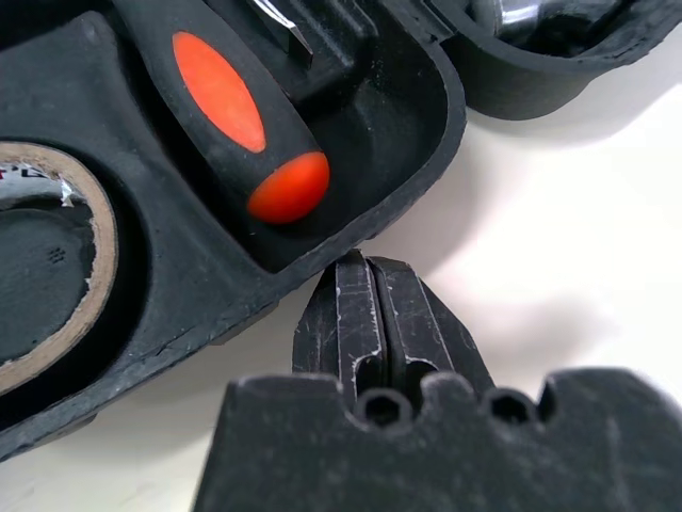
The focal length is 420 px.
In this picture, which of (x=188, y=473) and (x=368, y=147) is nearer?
(x=188, y=473)

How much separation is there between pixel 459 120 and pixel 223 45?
65 mm

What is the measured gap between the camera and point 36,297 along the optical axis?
9.8cm

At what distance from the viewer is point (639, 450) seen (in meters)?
0.046

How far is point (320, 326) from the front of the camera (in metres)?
0.073

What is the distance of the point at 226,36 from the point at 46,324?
84 mm

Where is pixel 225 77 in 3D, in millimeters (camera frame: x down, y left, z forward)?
(-45, 29, 108)

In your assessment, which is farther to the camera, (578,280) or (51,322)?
(578,280)

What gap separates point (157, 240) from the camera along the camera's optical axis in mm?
100

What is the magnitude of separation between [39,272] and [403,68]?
11.2 centimetres

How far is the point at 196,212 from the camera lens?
0.104m

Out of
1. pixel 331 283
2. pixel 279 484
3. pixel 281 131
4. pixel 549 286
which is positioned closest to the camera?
pixel 279 484

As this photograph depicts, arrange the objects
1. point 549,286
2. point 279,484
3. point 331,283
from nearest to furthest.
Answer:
point 279,484 → point 331,283 → point 549,286

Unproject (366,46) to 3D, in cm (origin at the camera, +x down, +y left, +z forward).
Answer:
(-6.4, -0.9, 12.9)

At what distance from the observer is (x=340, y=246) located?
3.34 inches

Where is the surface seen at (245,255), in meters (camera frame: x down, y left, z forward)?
(0.000, 0.022, 0.103)

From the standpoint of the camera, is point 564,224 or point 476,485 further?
point 564,224

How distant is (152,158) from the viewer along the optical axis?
4.24 inches

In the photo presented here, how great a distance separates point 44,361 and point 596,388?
0.102 m

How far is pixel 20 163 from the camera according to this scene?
0.103m

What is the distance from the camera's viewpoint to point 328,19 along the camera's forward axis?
5.07 inches

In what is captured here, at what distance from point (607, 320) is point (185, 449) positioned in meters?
0.127

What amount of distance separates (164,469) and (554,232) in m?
0.135
